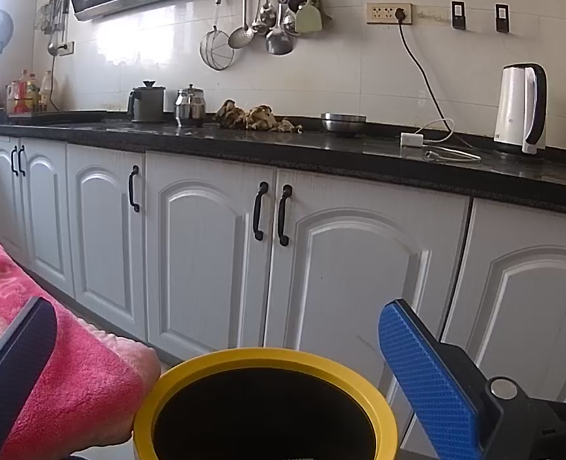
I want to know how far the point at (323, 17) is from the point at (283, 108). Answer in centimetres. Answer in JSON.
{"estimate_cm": 35.6}
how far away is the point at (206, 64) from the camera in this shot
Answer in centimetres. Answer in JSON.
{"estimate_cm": 147.7}
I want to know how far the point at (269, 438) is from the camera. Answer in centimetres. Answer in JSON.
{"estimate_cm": 50.2}
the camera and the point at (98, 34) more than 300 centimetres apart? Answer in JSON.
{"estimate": false}
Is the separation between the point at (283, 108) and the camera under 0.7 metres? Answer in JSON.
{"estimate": false}
